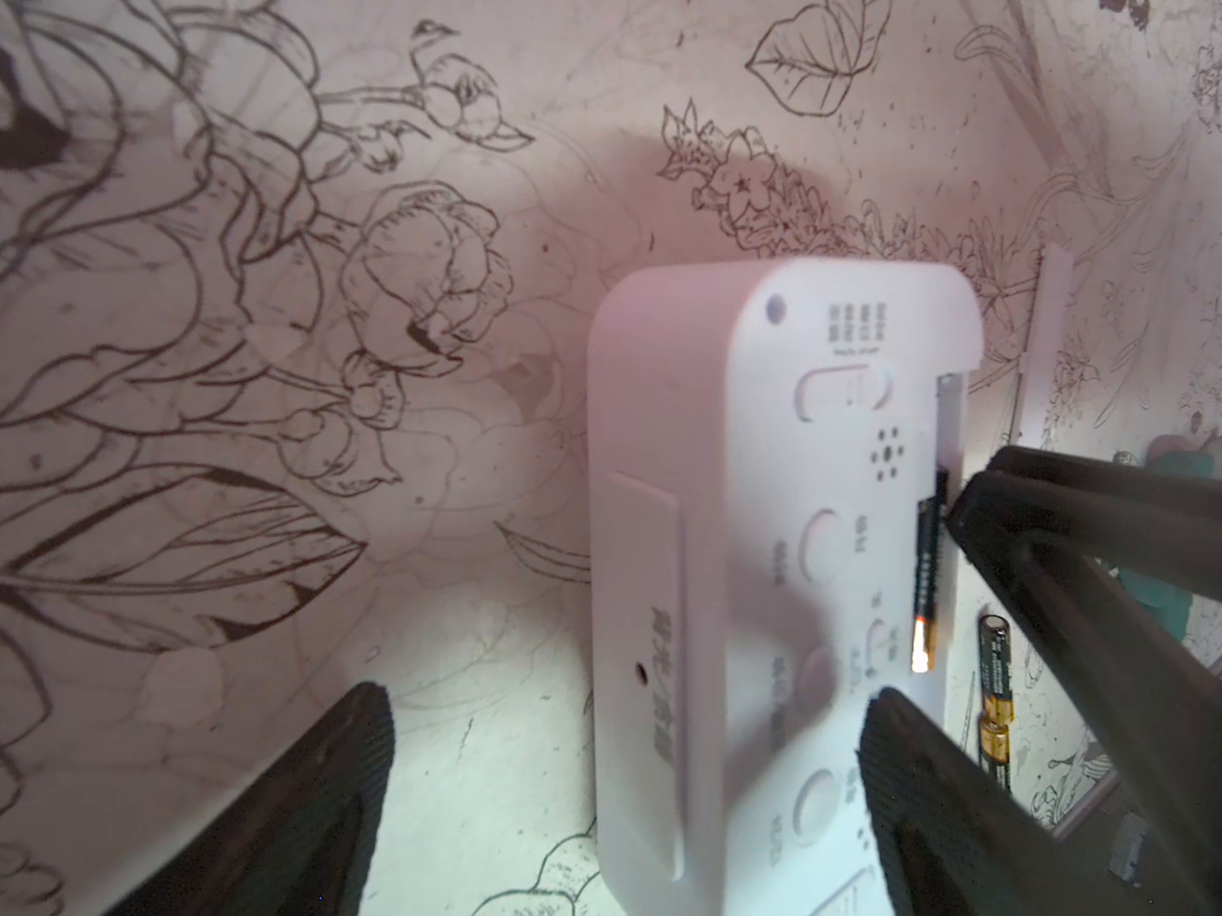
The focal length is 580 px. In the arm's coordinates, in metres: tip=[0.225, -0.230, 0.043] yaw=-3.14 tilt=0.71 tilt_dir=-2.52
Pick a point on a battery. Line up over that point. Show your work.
Battery: at (927, 566)
Spot straight below the gripper: (540, 637)
Error right in the image ≈ 0.068 m
Error up in the image ≈ 0.014 m
Image right, in the arm's axes = (cos(yaw), sin(yaw)) = (cos(-3.14), sin(-3.14)) = (-1.000, -0.002)
Image up, in the arm's axes = (-sin(yaw), cos(yaw)) = (0.002, -1.000)
Move = error right × image right + error up × image up = 0.068 × (-1.000, -0.002) + 0.014 × (0.002, -1.000) = (-0.068, -0.014) m
Goal = tip + move = (0.225, -0.230) + (-0.068, -0.014) = (0.157, -0.244) m
Distance to move = √((-0.068)² + (-0.014)²) = 0.069 m
Already lined up (within 0.02 m)? 0.069 ≥ 0.02, so no
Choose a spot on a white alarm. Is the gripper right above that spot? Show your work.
White alarm: at (726, 557)
Spot straight below the gripper: (540, 637)
Error right in the image ≈ 0.008 m
Error up in the image ≈ 0.028 m
Image right, in the arm's axes = (cos(yaw), sin(yaw)) = (cos(-3.14), sin(-3.14)) = (-1.000, -0.002)
Image up, in the arm's axes = (-sin(yaw), cos(yaw)) = (0.002, -1.000)
Move = error right × image right + error up × image up = 0.008 × (-1.000, -0.002) + 0.028 × (0.002, -1.000) = (-0.008, -0.028) m
Goal = tip + move = (0.225, -0.230) + (-0.008, -0.028) = (0.217, -0.258) m
Distance to move = √((-0.008)² + (-0.028)²) = 0.029 m
Lined up (within 0.02 m)? 0.029 ≥ 0.02, so no
